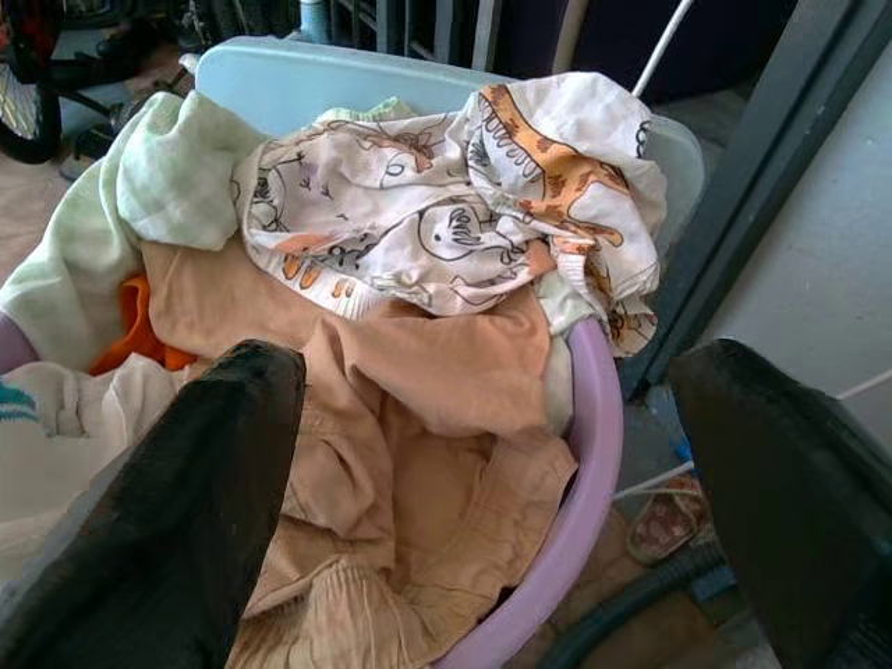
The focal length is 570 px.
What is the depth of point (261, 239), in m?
0.343
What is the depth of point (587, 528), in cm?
24.9
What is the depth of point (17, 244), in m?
1.102
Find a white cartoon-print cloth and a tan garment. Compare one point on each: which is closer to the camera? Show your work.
White cartoon-print cloth: at (441, 212), depth ≈ 34.0 cm
Tan garment: at (428, 480), depth ≈ 28.6 cm
Comparison: 28.6 < 34.0
Closer: tan garment
